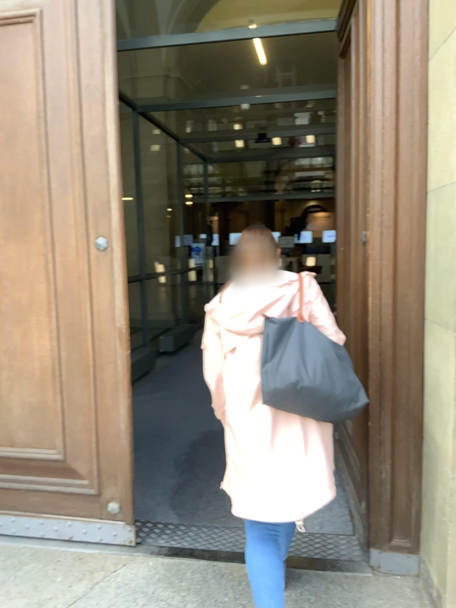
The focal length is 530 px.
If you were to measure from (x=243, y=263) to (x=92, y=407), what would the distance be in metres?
1.06

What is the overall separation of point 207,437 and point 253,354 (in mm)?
2472

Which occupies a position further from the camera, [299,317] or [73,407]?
[73,407]

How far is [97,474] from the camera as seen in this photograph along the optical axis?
8.38 ft

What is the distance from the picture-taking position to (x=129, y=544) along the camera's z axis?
8.37ft

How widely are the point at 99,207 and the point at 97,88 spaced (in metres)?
0.52

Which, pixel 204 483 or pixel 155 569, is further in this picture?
pixel 204 483

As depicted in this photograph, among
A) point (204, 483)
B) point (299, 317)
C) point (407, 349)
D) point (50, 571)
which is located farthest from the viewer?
point (204, 483)

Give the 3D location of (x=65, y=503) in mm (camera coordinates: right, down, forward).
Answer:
(-801, 982, 2590)

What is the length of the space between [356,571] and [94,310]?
1663 millimetres

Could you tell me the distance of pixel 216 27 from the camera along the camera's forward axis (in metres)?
4.36

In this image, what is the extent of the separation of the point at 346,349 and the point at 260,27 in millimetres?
3036

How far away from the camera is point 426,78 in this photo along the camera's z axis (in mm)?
2018

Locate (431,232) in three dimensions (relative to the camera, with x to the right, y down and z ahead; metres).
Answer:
(0.74, -0.26, 1.92)

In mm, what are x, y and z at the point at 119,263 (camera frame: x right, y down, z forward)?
(-499, -184, 2414)

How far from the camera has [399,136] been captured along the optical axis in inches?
83.2

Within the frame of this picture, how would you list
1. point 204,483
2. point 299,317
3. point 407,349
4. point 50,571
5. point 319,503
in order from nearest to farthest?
point 319,503 → point 299,317 → point 407,349 → point 50,571 → point 204,483

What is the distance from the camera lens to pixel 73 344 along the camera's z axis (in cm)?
250

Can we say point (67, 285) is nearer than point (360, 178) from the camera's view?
No

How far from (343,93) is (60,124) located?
4.82 feet

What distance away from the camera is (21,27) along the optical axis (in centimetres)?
238

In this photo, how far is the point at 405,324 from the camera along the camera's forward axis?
7.20 ft

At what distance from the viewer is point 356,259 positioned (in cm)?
237
